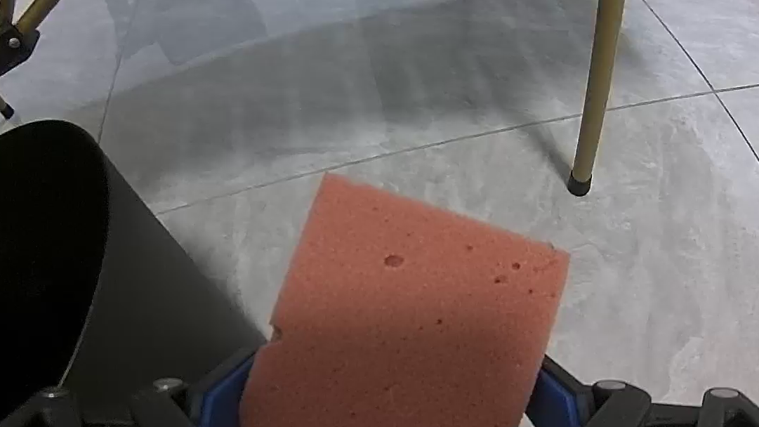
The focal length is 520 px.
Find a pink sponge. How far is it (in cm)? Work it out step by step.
Location: (409, 347)
Opposite edges: (272, 333), (522, 418)
Size in pixels = sqrt((522 - 272)**2 + (418 - 333)**2) = 264 px
Physical size ~ 6.1 cm
Depth = focal length * physical size / size in pixels = 520 * 6.1 / 264 = 12.0 cm
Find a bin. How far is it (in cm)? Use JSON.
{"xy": [38, 290], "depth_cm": 34.7}
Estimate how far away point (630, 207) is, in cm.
48.3
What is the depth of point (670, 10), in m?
0.625
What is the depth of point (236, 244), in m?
0.525
